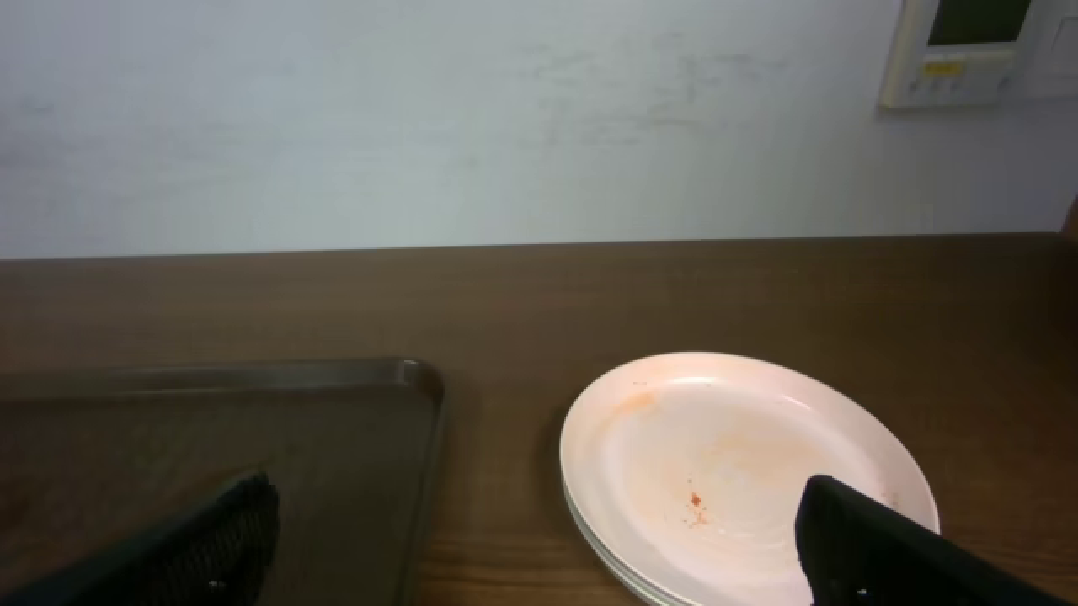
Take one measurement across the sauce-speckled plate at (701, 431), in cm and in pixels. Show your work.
True span: about 18.7 cm
Opposite edges: (563, 479), (923, 479)
Span in the image = 923 - 563 = 360 px
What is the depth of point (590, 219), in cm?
61.6
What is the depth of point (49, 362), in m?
0.462
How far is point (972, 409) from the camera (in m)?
0.359
